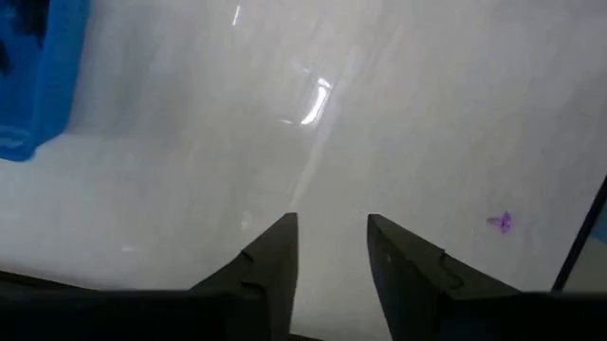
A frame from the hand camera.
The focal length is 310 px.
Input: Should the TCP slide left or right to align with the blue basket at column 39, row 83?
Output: left
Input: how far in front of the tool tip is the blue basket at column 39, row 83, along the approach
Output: about 4.0 inches
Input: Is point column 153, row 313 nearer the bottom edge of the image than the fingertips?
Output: yes
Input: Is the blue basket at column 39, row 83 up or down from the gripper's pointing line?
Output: up
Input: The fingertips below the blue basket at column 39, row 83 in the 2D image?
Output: yes
